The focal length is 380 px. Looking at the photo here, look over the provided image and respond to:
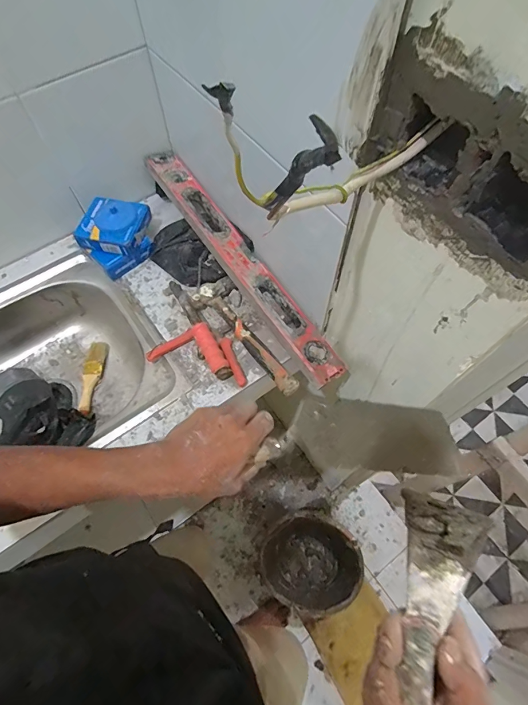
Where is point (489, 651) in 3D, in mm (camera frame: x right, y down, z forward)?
(686, 909, 1162)

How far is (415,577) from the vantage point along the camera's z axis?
306 millimetres

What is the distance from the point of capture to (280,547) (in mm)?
1279

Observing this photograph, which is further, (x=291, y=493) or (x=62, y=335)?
(x=291, y=493)

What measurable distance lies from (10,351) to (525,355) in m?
0.882

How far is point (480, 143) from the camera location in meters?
0.291

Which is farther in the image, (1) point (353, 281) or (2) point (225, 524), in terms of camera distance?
(2) point (225, 524)

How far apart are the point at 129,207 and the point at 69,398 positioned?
40.1 cm

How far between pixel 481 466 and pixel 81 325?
3.487 feet

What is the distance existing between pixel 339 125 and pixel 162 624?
486 mm

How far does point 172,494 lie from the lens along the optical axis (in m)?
0.374

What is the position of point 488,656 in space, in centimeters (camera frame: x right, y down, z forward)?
(67.9, 91.7, 115.5)

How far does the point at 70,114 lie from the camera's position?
67.4cm

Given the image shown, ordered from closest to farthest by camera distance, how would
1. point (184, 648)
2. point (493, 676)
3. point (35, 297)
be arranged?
point (184, 648) < point (35, 297) < point (493, 676)

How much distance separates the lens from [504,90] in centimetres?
25.7

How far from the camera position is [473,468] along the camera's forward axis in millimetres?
1038

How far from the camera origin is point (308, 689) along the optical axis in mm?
1131

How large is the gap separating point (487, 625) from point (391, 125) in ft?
4.858

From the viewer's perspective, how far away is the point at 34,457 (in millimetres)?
364

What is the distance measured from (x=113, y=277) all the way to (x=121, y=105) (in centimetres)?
31.9

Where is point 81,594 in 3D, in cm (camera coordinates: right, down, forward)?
(-13.8, 18.3, 28.9)

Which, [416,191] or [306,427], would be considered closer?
[416,191]

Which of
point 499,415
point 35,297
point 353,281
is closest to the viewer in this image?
point 353,281
